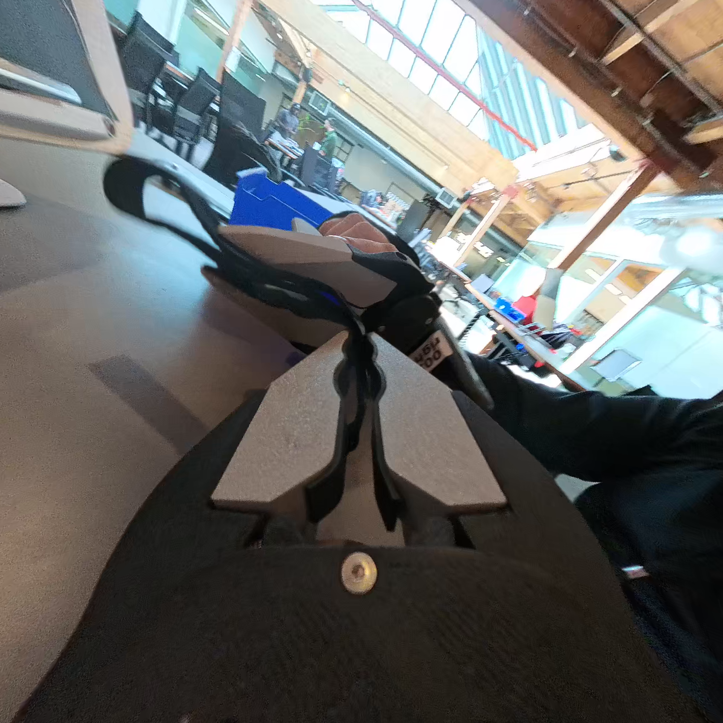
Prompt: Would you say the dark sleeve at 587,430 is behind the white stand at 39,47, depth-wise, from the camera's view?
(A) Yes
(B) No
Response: (A) Yes

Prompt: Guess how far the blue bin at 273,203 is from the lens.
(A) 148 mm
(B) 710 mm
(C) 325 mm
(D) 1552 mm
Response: (C) 325 mm

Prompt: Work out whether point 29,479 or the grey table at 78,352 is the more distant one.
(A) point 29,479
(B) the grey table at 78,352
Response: (B) the grey table at 78,352

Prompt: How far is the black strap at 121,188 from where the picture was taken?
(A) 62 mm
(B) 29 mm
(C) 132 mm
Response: (C) 132 mm

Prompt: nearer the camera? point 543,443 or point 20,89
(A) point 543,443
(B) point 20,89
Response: (B) point 20,89

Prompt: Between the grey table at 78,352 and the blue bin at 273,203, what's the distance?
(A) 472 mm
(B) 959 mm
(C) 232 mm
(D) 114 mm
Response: (C) 232 mm

